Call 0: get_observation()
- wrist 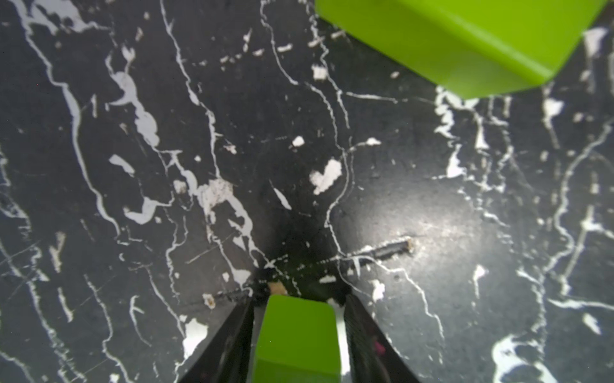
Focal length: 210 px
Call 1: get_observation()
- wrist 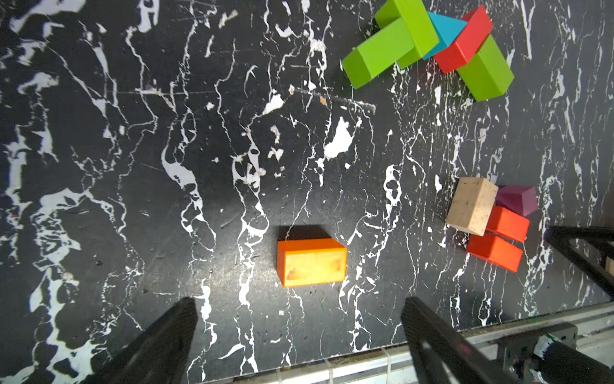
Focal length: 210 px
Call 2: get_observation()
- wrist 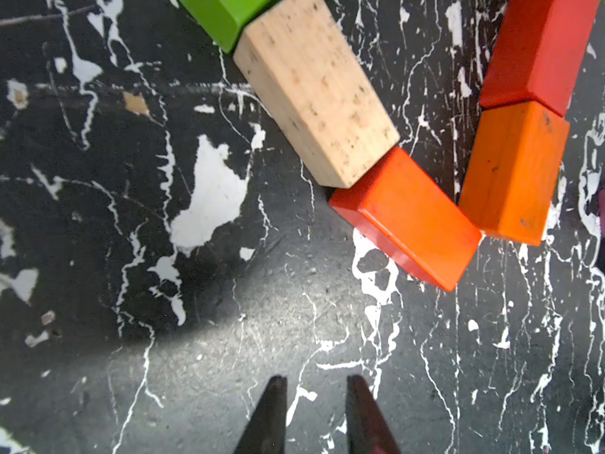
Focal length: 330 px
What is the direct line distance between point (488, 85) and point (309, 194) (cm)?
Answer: It comes to 10.8 cm.
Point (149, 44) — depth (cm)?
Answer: The camera is 11.5 cm from point (149, 44).
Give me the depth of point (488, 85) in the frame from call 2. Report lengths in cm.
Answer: Roughly 15.9 cm.
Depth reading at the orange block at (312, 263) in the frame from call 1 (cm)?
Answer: 18.3 cm or so.
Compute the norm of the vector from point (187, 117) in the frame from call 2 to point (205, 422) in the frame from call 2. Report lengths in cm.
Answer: Close to 11.5 cm.
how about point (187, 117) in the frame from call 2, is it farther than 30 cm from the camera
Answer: no
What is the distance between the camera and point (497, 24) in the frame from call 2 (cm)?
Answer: About 16.3 cm from the camera.
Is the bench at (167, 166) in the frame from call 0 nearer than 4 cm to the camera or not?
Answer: no
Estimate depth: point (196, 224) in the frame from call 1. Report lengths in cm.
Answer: Looks like 18.2 cm.
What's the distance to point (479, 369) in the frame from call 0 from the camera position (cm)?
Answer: Roughly 9.7 cm.
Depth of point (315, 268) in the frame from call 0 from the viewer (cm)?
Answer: 9.2 cm.
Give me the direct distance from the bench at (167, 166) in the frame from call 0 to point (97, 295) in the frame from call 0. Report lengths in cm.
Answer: It's about 7.4 cm.
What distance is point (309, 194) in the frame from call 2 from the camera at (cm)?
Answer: About 14.2 cm.
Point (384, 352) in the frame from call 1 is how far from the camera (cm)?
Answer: I'd estimate 25.3 cm.
